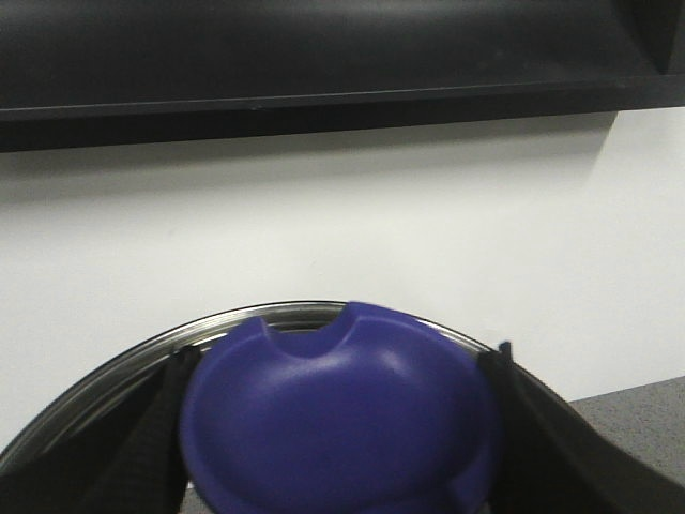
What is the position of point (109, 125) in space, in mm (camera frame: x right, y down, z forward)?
(-124, -59, 284)

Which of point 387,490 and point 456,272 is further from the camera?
point 456,272

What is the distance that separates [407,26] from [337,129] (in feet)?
0.268

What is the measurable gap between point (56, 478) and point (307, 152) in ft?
1.089

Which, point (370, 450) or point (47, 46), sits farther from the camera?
point (47, 46)

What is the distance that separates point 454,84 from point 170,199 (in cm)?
20.6

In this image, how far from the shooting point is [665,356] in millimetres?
553

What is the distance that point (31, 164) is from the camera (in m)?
0.337

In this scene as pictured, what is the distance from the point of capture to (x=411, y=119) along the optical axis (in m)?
0.335

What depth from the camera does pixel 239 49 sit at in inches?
12.06

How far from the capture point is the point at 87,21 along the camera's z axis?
28.7cm

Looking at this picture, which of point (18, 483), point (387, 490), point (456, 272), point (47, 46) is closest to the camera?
point (18, 483)

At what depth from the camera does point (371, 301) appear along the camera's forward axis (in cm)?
44.0

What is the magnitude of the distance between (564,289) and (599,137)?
139 millimetres

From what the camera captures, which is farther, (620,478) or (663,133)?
(663,133)

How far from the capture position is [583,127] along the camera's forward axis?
444mm

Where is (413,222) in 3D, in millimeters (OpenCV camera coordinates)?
(57, -11, 427)

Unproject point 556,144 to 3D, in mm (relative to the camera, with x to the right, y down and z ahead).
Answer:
(177, -76, 441)

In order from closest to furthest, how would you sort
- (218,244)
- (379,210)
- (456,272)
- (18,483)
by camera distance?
(18,483) → (218,244) → (379,210) → (456,272)

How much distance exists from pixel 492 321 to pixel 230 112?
30.9cm

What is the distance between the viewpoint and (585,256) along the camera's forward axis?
1.591 ft

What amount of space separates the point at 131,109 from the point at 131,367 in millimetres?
161

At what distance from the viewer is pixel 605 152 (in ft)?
1.496
